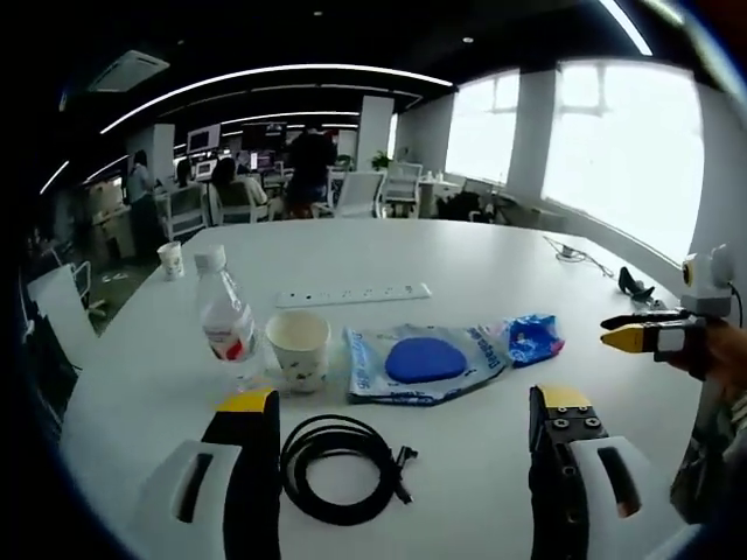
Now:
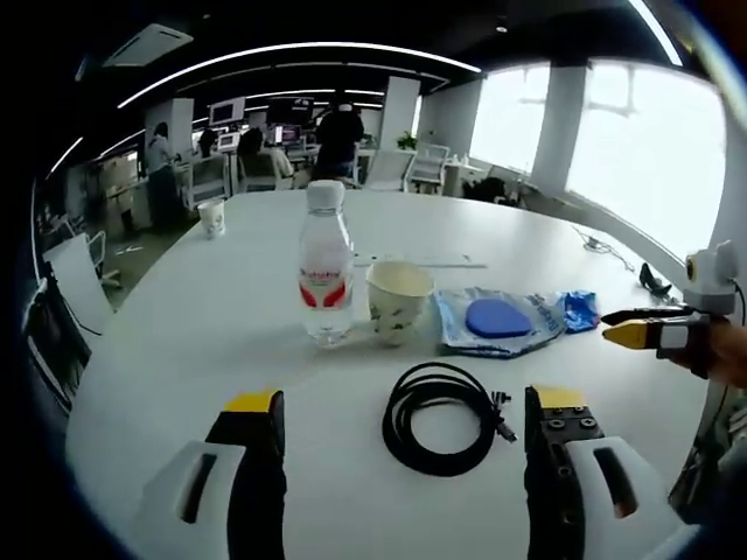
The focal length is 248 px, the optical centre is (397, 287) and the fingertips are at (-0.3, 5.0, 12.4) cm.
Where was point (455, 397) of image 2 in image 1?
[356, 448]
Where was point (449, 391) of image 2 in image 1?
[350, 443]
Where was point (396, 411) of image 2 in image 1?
[297, 459]
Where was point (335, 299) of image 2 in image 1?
[235, 353]
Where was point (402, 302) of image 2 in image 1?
[295, 356]
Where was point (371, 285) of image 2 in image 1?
[268, 338]
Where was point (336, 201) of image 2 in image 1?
[219, 264]
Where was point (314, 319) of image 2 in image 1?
[226, 369]
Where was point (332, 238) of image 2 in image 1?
[221, 299]
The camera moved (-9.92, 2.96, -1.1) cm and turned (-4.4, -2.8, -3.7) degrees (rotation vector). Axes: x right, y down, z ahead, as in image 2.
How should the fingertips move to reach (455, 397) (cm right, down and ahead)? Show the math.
Same point in image 1: (356, 448)
Lens distortion: too large to triangulate
Depth ≈ 23.0 cm
Right of the camera ≈ 5.9 cm
Down from the camera ≈ 11.2 cm
From the fingertips = (right, down, depth) − fingertips = (5.9, 11.2, 23.0) − (-0.3, 5.0, 12.4) = (6.2, 6.2, 10.6) cm
If I closed now, would that point be between the fingertips? no
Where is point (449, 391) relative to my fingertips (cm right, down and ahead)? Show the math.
Same point in image 1: (350, 443)
Lens distortion: too large to triangulate
Depth ≈ 23.3 cm
Right of the camera ≈ 5.3 cm
Down from the camera ≈ 10.6 cm
From the fingertips = (right, down, depth) − fingertips = (5.3, 10.6, 23.3) − (-0.3, 5.0, 12.4) = (5.6, 5.6, 10.9) cm
If I closed now, would that point be between the fingertips? no
